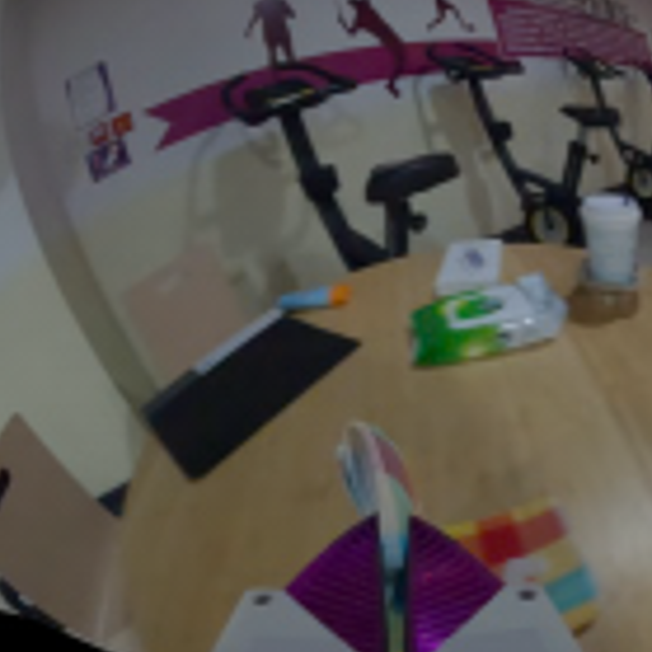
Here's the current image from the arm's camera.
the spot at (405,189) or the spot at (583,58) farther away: The spot at (583,58)
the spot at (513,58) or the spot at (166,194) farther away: The spot at (513,58)
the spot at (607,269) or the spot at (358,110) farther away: The spot at (358,110)
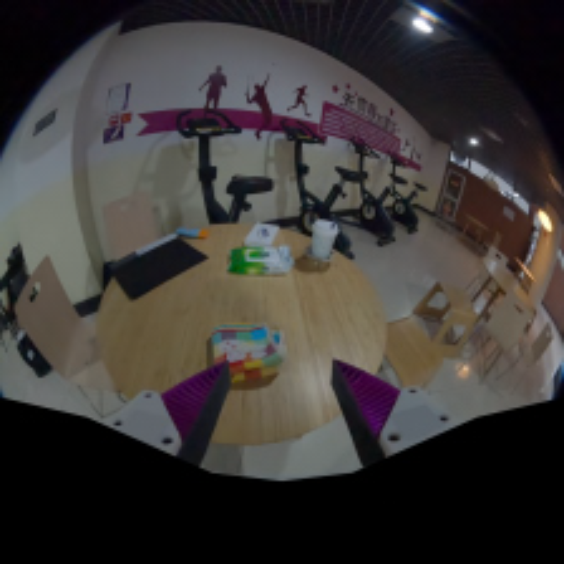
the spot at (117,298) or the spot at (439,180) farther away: The spot at (439,180)
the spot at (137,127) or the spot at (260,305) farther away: The spot at (137,127)
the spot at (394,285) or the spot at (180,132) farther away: The spot at (394,285)
